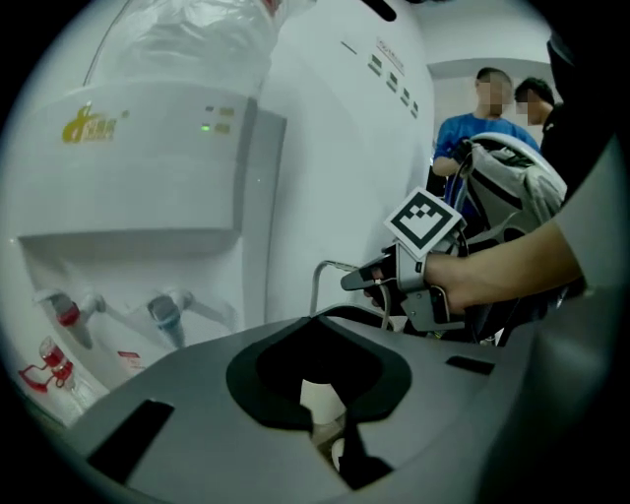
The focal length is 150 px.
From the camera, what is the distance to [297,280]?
19.84 inches

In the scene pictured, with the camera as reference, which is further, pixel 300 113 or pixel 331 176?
pixel 331 176

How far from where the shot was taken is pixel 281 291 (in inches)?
18.96

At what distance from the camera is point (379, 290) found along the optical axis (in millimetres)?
214

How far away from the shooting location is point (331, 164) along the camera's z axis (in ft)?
1.368

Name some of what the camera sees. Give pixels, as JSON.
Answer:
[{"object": "blue tap", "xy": [164, 314]}, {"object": "red tap", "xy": [66, 316]}, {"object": "white water dispenser", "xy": [149, 178]}]

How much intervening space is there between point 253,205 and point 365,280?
0.301 m

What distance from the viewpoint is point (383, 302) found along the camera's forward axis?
221mm

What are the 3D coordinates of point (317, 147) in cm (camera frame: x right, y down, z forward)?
(0.8, -29.0, 37.2)

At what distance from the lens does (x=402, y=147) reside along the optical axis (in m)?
0.577

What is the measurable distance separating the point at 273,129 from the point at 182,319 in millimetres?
562

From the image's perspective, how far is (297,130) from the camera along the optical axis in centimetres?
32.5

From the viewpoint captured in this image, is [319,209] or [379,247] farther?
[379,247]

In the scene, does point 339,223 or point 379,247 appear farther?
point 379,247

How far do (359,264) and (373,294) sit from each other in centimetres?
46.8

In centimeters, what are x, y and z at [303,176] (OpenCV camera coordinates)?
(-3.1, -20.1, 38.5)

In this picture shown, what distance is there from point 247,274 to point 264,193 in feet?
0.732

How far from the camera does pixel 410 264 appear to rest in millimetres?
146
